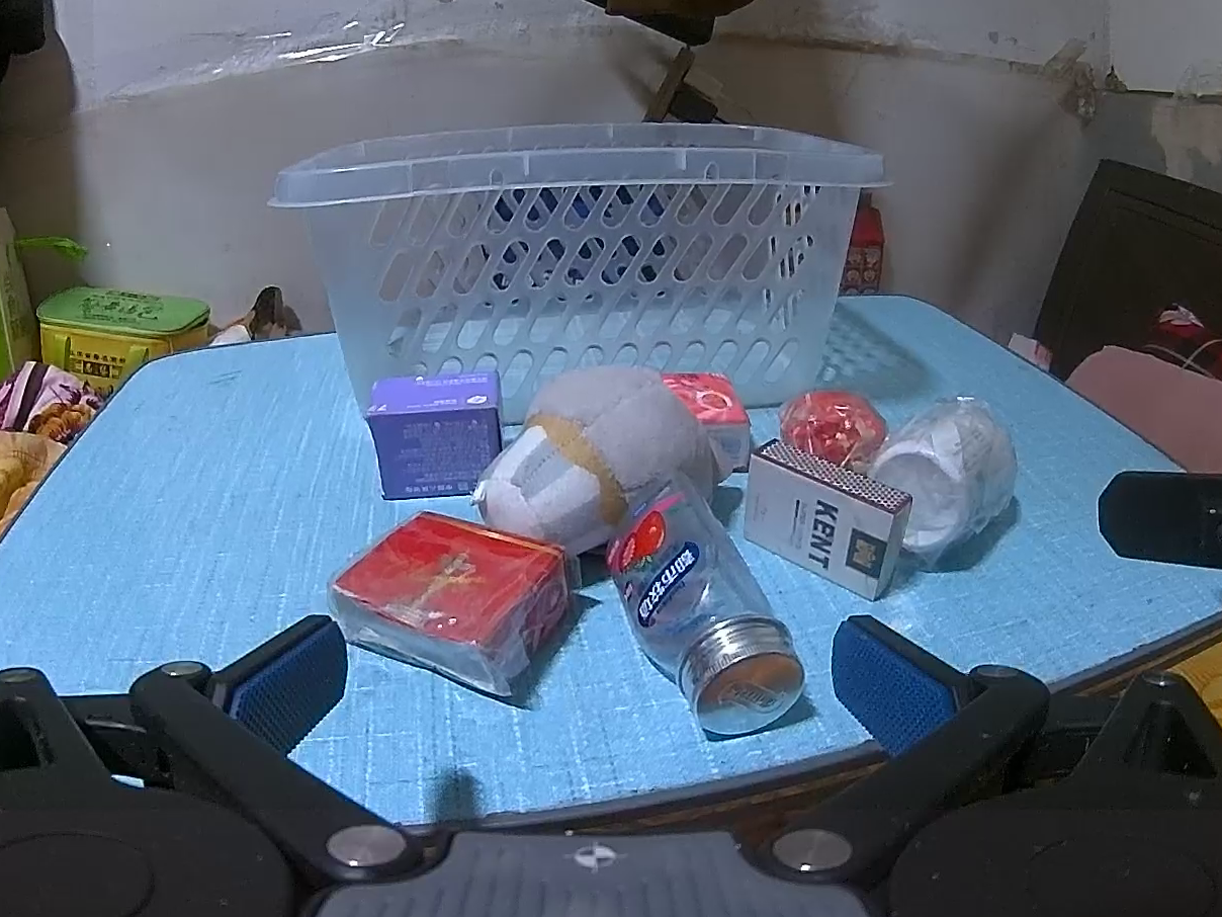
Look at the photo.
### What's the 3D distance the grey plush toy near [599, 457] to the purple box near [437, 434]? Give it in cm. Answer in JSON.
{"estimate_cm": 8.0}

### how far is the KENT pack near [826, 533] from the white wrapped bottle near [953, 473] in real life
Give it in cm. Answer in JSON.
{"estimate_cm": 4.9}

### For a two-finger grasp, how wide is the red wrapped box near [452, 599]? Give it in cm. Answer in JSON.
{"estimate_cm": 6.5}

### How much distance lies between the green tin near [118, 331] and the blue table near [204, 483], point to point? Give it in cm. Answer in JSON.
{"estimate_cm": 82.7}

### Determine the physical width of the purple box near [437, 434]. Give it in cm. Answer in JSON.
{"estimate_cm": 5.1}

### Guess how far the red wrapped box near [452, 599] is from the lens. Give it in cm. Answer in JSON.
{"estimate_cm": 21.0}

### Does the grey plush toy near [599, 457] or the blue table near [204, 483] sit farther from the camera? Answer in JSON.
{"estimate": "blue table"}

